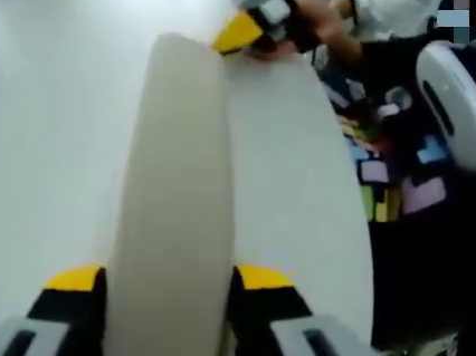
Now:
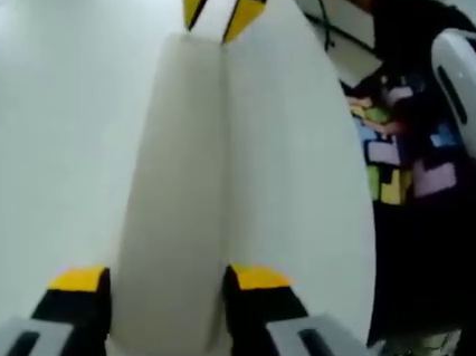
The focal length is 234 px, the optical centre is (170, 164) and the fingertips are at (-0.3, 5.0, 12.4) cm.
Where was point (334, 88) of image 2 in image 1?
[325, 105]
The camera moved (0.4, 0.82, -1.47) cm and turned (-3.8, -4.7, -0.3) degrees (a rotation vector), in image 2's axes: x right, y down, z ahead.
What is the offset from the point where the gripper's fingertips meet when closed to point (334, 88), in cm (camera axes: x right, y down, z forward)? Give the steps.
In image 1: (325, 105)
Lens distortion: too large to triangulate
Depth by eye: about 22.0 cm
Right of the camera: about 19.8 cm
Down from the camera: about -9.2 cm
From the fingertips = (right, down, depth) - fingertips = (19.8, -9.2, 22.0) - (-0.3, 5.0, 12.4) = (20.1, -14.2, 9.6) cm
Would the fingertips close on that exact spot? no
